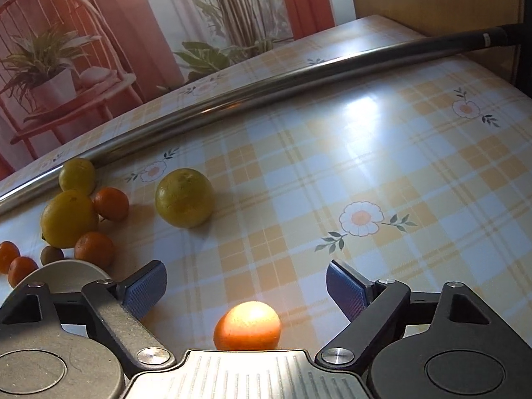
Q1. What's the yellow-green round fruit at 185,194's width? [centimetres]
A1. 4.7

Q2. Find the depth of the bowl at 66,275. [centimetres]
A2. 23.7

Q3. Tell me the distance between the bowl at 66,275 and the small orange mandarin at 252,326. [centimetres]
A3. 18.1

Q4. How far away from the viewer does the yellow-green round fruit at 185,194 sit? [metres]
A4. 0.233

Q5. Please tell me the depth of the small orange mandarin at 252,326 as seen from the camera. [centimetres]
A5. 15.5

